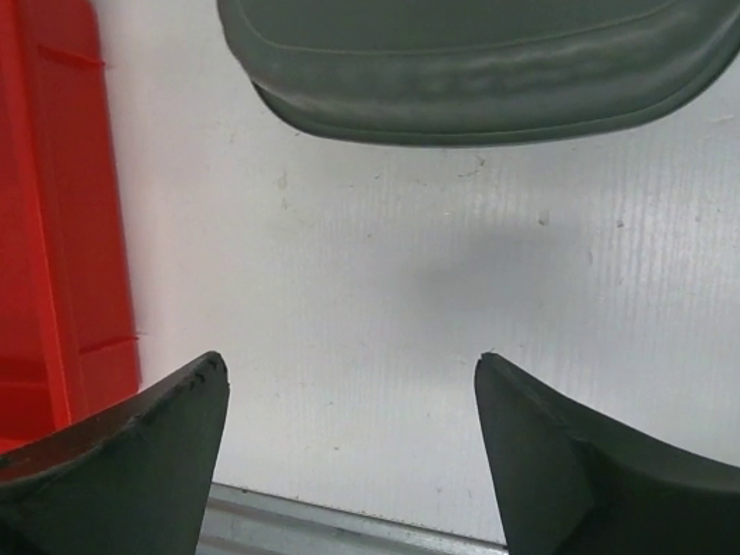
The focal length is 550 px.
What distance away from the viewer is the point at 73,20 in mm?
322

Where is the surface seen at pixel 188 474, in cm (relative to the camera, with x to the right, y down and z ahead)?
(-3.9, 4.3, 11.4)

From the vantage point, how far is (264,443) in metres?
0.349

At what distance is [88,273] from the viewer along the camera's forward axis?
12.65 inches

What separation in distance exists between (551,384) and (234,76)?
9.89 inches

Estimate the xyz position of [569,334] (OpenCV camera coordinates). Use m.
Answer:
(0.104, 0.030, 0.284)

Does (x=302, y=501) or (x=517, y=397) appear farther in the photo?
(x=302, y=501)

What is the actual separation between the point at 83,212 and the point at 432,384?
229 mm

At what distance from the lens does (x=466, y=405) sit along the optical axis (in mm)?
305

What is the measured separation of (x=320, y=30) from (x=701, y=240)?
0.662 ft

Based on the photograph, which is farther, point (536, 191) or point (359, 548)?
point (359, 548)

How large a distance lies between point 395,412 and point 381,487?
5.0 cm

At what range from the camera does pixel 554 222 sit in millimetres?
280

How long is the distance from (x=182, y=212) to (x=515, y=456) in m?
0.286

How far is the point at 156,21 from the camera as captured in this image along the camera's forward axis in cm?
33.5

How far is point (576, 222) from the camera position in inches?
10.92

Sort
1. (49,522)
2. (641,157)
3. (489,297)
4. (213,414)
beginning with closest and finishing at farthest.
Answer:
(49,522) → (213,414) → (641,157) → (489,297)

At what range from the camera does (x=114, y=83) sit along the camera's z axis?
0.349 metres

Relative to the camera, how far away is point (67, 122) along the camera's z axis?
312mm

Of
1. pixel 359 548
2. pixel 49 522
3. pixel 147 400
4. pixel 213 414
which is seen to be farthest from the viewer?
pixel 359 548

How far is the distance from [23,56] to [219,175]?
0.377 ft

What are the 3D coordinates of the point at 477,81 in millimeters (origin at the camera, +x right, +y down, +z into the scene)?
(44, -81, 230)

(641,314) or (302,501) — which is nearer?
(641,314)
